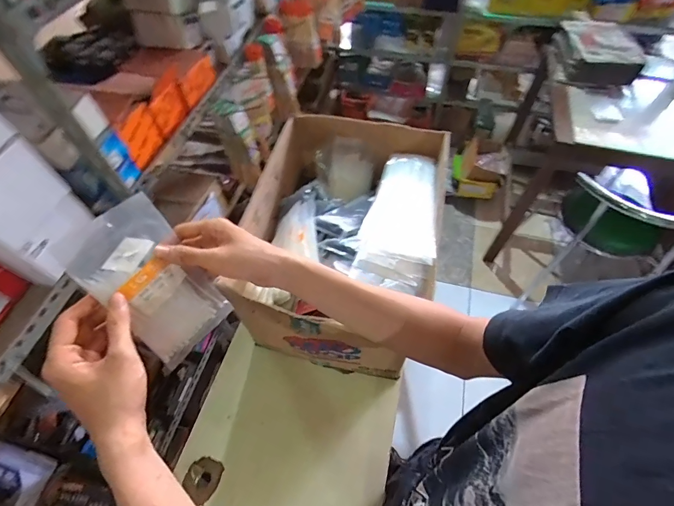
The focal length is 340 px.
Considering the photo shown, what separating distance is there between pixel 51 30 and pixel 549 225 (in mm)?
2151

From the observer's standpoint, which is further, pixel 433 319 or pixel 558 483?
pixel 433 319

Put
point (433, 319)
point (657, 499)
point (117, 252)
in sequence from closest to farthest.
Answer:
1. point (657, 499)
2. point (117, 252)
3. point (433, 319)

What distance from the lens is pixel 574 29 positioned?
57.58 inches

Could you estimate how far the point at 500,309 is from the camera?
168.3 cm

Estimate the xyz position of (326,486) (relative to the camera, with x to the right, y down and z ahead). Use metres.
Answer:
(-0.020, 0.427, 0.627)

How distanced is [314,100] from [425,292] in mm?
1281

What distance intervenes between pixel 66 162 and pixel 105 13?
2.086 ft

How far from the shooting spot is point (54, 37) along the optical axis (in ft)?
2.743

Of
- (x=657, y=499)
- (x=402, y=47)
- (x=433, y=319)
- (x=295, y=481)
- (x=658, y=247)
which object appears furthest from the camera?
(x=402, y=47)

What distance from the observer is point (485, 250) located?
1.778 meters

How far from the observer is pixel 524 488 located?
0.245 meters

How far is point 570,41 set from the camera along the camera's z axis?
148.9 cm

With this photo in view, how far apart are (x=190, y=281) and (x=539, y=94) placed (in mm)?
2046

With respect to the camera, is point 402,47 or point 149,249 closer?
point 149,249

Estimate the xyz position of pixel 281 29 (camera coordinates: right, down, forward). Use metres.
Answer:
(-0.165, -0.663, 1.017)

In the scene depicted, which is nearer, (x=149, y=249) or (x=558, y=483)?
(x=558, y=483)

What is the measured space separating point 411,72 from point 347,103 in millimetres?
501

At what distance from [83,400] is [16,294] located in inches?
14.17

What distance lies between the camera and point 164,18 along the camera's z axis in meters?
0.724

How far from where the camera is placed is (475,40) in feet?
5.668

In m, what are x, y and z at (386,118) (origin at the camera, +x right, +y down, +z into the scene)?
(0.324, -0.869, 2.216)

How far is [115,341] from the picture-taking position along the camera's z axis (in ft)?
0.988
